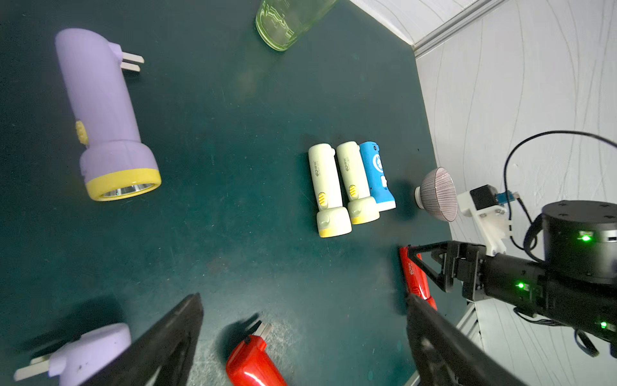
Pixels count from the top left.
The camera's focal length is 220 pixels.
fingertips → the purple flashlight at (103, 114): 19.2 centimetres
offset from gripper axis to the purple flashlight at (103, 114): left 15.0 centimetres; up 6.1 centimetres
